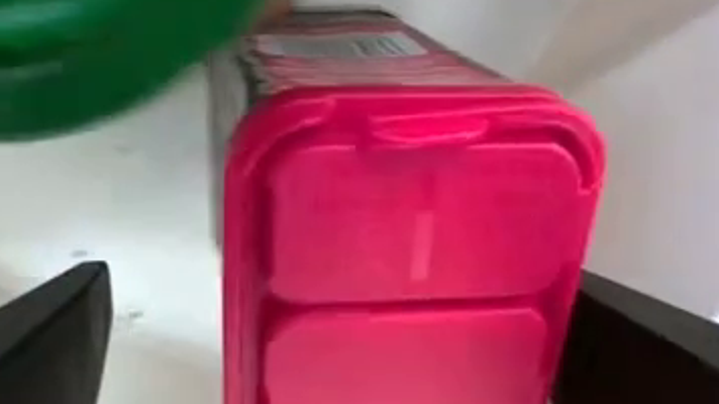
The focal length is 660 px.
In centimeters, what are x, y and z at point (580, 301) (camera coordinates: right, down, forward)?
(3.2, 1.5, 10.2)

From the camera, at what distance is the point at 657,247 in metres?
0.184

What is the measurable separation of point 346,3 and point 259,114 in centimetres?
8.4

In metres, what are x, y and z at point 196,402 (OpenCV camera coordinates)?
(-0.047, 0.058, 0.186)

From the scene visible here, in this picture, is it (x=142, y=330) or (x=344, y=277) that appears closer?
(x=344, y=277)

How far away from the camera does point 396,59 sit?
95 mm

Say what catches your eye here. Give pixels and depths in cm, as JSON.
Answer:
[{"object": "bright red lid", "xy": [404, 289], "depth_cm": 8.3}]

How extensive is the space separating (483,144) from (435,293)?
0.064 ft

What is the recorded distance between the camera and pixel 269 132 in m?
0.072

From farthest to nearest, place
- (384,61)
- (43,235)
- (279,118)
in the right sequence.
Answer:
(43,235), (384,61), (279,118)

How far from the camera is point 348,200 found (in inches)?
3.01

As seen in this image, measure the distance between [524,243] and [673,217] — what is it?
0.377 feet

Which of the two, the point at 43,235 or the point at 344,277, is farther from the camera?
the point at 43,235

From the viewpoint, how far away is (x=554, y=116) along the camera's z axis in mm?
78

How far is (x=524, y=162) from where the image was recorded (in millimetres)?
79

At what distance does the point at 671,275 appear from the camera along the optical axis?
18.5 cm

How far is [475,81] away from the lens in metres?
0.081

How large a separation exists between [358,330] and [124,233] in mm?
99
